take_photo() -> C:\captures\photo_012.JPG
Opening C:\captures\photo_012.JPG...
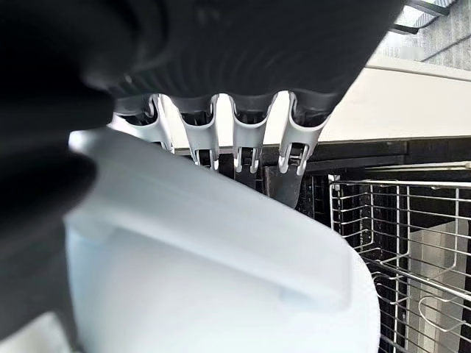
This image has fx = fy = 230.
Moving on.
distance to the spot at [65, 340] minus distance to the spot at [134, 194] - 0.024 meters
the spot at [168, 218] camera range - 0.066 meters
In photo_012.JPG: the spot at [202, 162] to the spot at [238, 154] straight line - 0.023 meters
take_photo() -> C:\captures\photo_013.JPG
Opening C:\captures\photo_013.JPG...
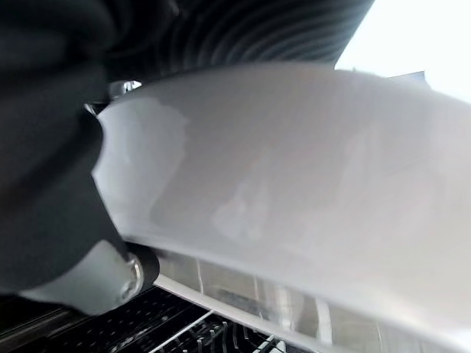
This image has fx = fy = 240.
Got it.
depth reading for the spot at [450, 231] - 0.079 meters
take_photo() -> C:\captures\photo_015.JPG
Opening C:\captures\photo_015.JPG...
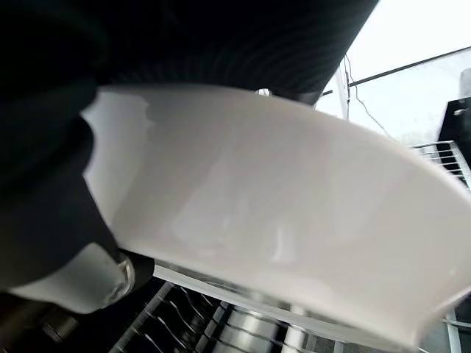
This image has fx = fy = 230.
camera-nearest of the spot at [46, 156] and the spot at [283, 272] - the spot at [46, 156]
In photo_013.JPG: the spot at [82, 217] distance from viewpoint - 0.068 meters
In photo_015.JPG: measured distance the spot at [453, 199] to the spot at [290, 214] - 0.043 meters
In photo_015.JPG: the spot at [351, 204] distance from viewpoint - 0.067 meters
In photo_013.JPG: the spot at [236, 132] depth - 0.080 meters
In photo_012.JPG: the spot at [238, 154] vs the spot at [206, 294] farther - the spot at [238, 154]
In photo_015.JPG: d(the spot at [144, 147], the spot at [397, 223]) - 0.079 meters
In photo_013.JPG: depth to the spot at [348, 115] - 0.074 meters
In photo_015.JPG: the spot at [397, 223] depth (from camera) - 0.067 meters
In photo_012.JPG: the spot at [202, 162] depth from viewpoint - 0.147 meters
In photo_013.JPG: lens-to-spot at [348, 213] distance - 0.082 meters
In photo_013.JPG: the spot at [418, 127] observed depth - 0.075 meters
